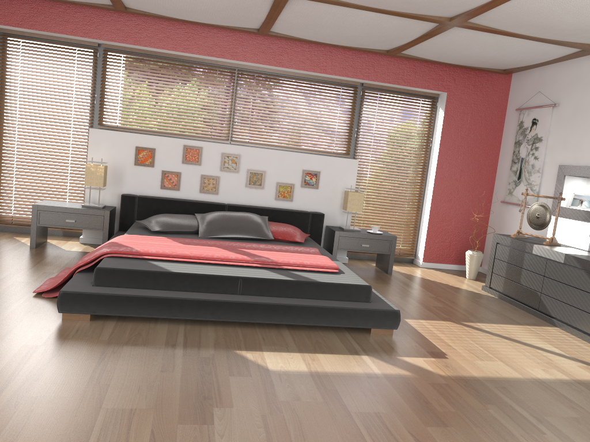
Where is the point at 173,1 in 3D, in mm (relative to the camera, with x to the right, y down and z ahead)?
(-1030, -1858, 4318)

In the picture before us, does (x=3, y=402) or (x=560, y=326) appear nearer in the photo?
(x=3, y=402)

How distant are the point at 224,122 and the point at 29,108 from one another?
2033mm

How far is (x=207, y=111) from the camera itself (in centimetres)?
569

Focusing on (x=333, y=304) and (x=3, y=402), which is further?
(x=333, y=304)

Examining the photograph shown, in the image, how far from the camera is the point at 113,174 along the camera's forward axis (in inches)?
210

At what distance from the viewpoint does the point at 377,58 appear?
228 inches

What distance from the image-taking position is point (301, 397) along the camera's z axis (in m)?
2.44

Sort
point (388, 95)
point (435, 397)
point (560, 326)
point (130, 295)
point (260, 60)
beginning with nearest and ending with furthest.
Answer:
point (435, 397) → point (130, 295) → point (560, 326) → point (260, 60) → point (388, 95)

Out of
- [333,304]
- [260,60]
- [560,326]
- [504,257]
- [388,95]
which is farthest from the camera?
[388,95]

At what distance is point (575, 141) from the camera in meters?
4.99

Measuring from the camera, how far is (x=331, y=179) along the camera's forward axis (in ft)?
19.0

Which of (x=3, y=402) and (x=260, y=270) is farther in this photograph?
(x=260, y=270)

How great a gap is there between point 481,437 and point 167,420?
1363 millimetres

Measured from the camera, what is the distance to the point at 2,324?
9.56 feet

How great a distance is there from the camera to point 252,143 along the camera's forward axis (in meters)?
5.83

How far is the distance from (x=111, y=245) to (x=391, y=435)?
2.43 metres

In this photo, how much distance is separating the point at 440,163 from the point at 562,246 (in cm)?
178

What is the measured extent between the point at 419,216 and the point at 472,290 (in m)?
1.36

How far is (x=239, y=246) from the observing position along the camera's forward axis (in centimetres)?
434

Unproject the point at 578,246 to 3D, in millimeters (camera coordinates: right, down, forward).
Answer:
(2682, 243, 4840)

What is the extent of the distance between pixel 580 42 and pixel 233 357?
12.7ft

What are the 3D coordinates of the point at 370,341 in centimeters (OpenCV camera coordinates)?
(49, 79, 334)
